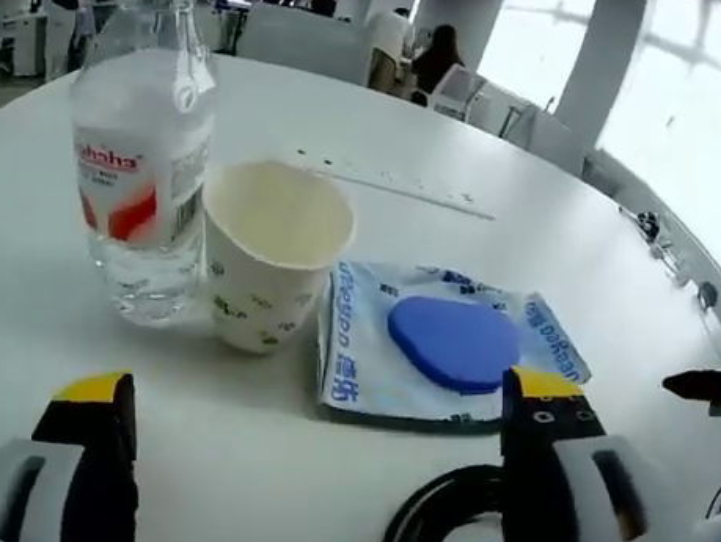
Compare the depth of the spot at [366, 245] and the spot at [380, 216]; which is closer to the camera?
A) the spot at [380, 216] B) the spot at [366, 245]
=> B
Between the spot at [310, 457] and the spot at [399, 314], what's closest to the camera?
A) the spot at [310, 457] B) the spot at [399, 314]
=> A
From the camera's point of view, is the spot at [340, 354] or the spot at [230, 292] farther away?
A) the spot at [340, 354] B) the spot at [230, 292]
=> A
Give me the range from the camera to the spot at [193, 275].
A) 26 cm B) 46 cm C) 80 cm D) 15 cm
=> D
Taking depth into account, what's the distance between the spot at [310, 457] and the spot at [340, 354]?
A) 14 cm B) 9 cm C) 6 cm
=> C
